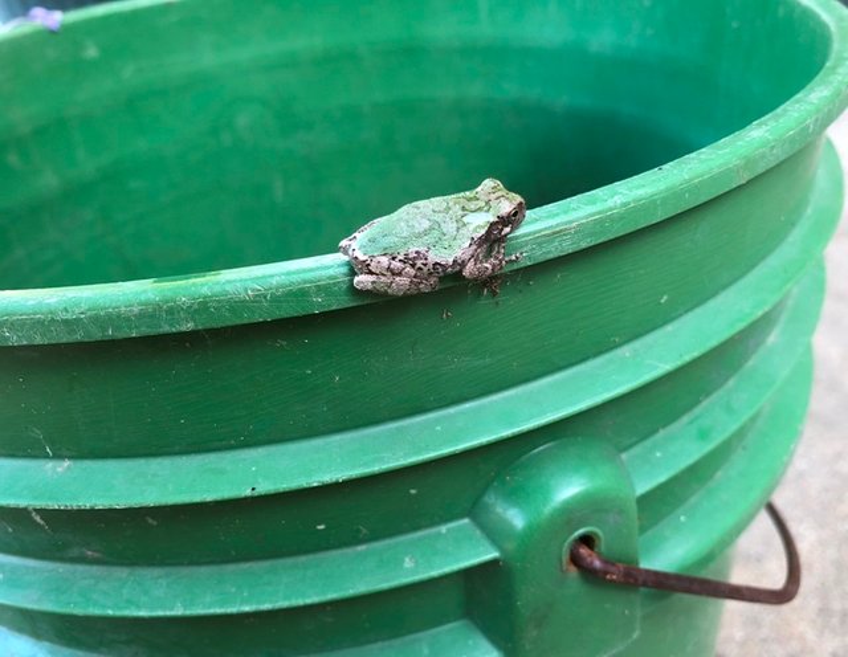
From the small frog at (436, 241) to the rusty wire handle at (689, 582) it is 12.4 cm.
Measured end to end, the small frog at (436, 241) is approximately 4.4 cm.
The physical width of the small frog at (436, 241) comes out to 1.9 cm.
